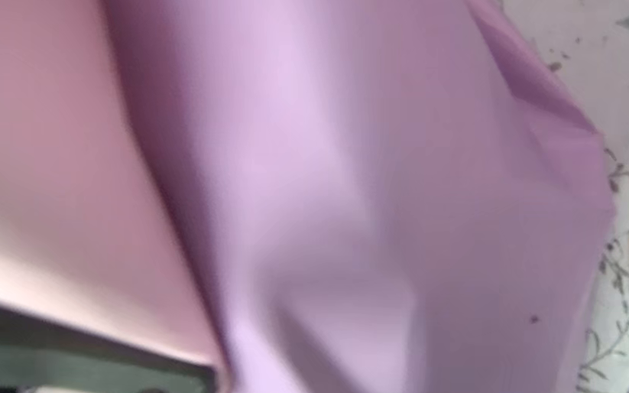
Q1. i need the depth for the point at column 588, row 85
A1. 4.6 inches

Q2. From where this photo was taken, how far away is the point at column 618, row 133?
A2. 4.5 inches

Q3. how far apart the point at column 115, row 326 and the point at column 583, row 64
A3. 4.8 inches

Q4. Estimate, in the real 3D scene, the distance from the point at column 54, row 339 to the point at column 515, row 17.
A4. 5.1 inches

